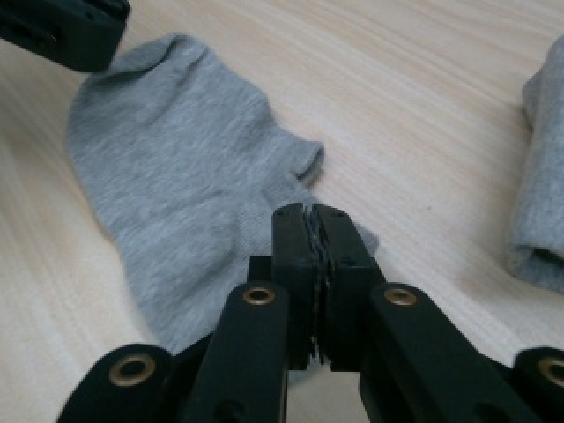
Which sits closer to the camera, the spot at (328, 133) or the spot at (298, 328), in this frame?
The spot at (298, 328)
how far the spot at (55, 272) from the spot at (346, 23)
0.167 m
Would the spot at (314, 304) be farther from the viewpoint than the spot at (360, 178)?
No
How far away does the spot at (346, 23) sit from the point where this was shot?
0.186 m
Which is closest to the camera between the spot at (7, 85) and the spot at (55, 272)?
The spot at (55, 272)
distance from the spot at (328, 133) to the spot at (360, 178)?
0.025 m
